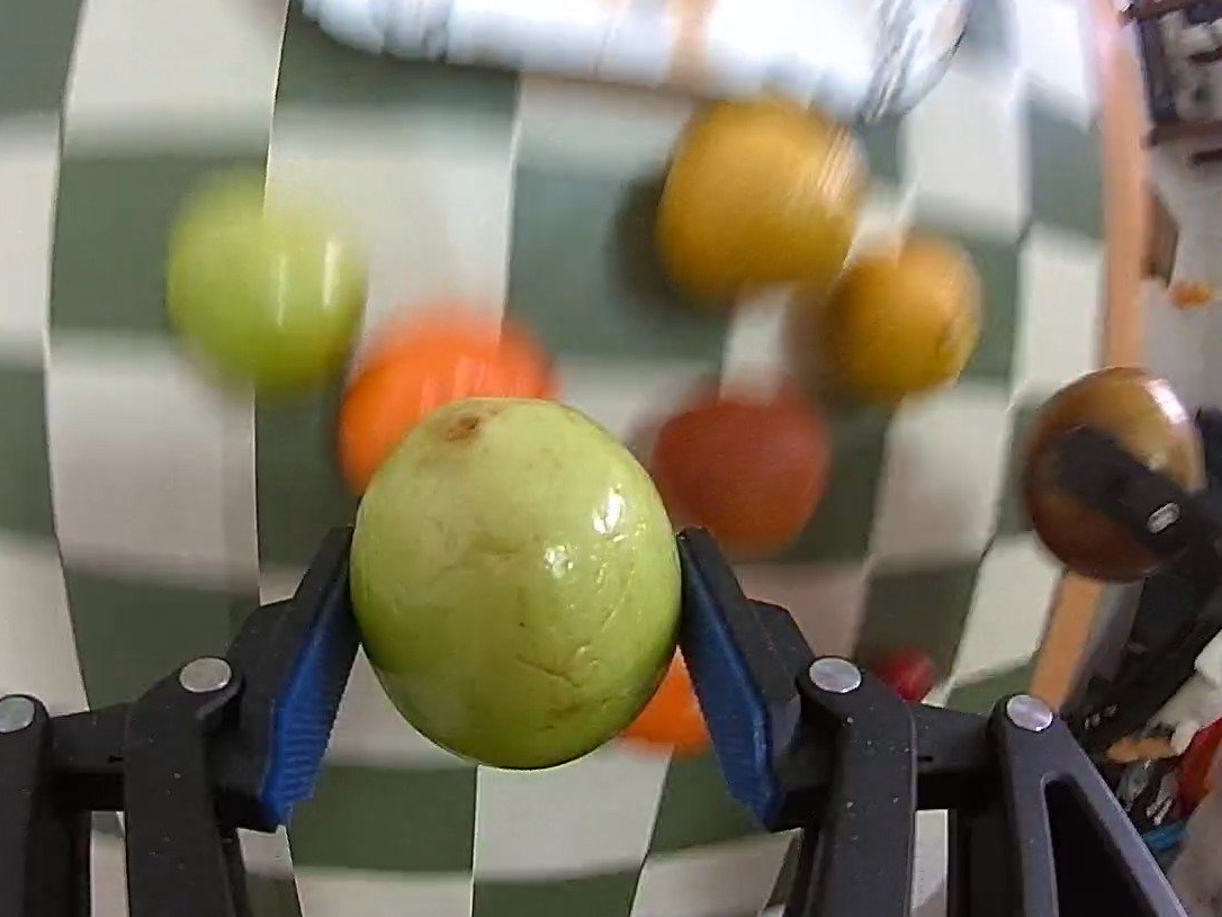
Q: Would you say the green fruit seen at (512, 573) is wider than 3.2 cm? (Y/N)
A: Y
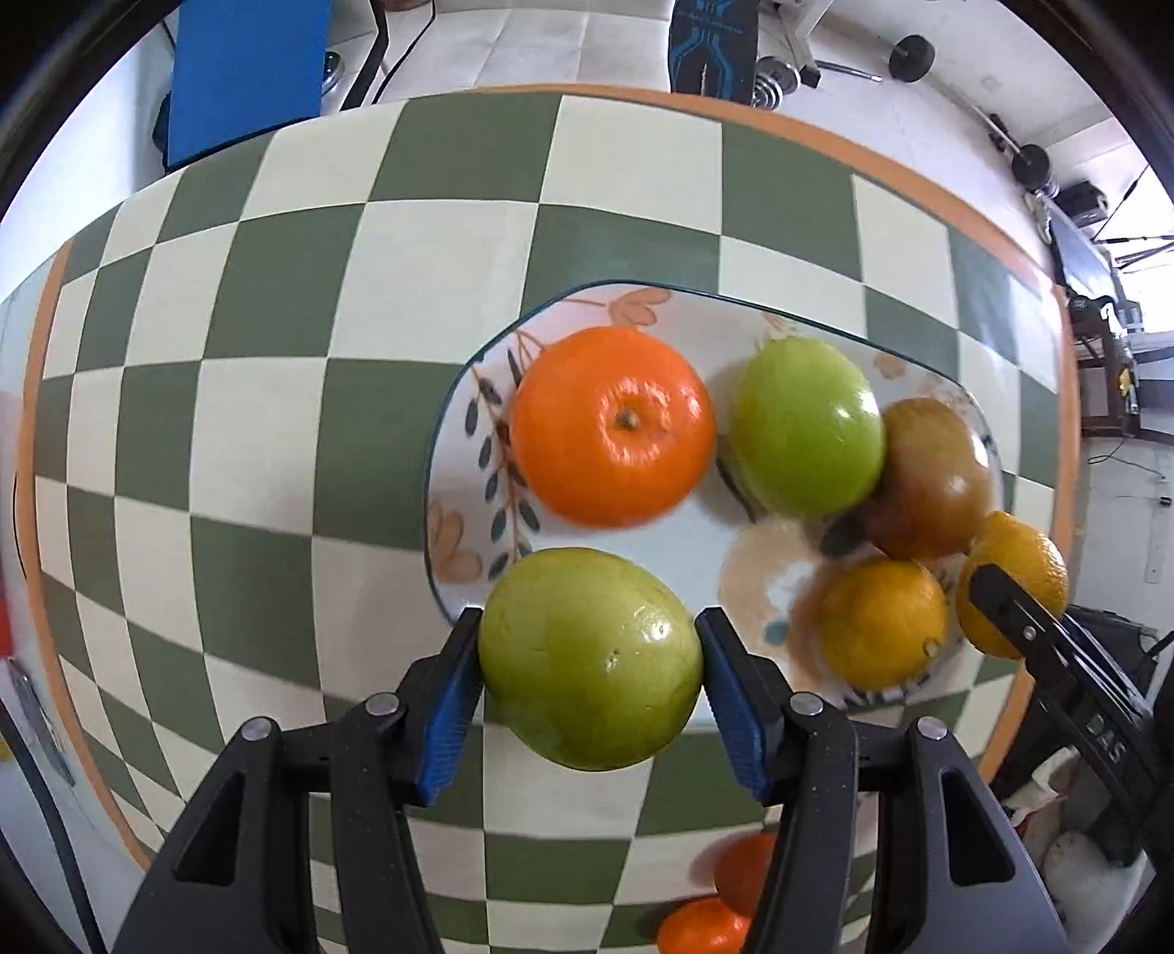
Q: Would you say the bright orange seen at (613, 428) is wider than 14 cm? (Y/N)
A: N
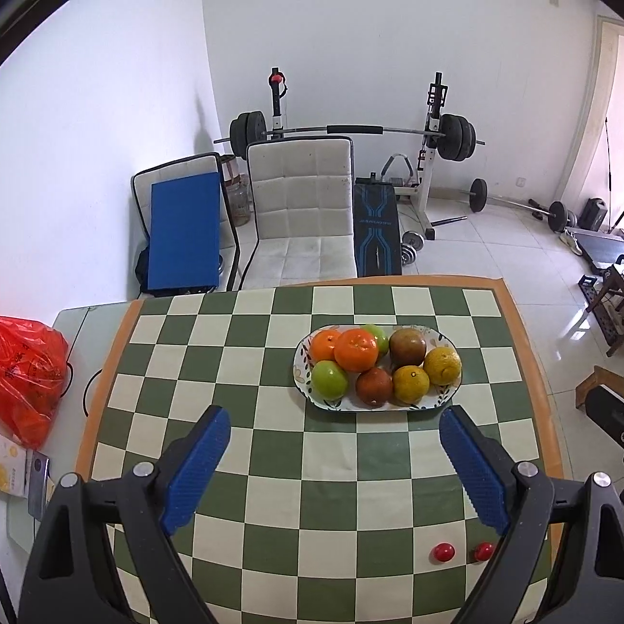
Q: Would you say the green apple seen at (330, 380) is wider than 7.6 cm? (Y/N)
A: N
